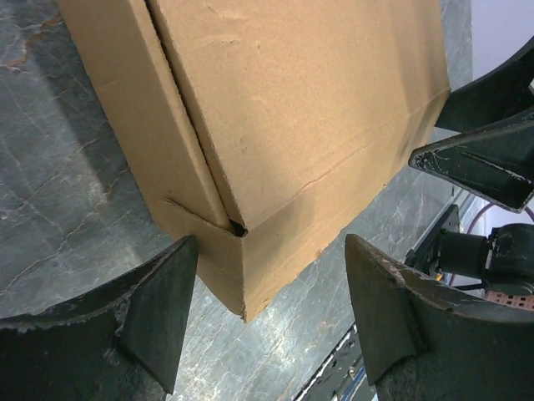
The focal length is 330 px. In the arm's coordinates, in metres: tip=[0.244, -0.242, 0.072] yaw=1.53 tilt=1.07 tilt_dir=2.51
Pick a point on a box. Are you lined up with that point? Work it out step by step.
Box: at (264, 117)
Where the gripper would land, going straight down: (266, 242)
Offset right in the picture ≈ -0.015 m
Offset up in the picture ≈ 0.052 m
Picture right, in the arm's axes = (cos(yaw), sin(yaw)) = (cos(1.53), sin(1.53)) = (0.041, 0.999)
Picture up, in the arm's axes = (-sin(yaw), cos(yaw)) = (-0.999, 0.041)
Move = offset right × picture right + offset up × picture up = -0.015 × (0.041, 0.999) + 0.052 × (-0.999, 0.041) = (-0.053, -0.013) m
Target = tip + move = (0.244, -0.242) + (-0.053, -0.013) = (0.191, -0.255) m
Length of the move = √((-0.053)² + (-0.013)²) = 0.055 m
Lined up (within 0.02 m)? 0.055 ≥ 0.02, so no
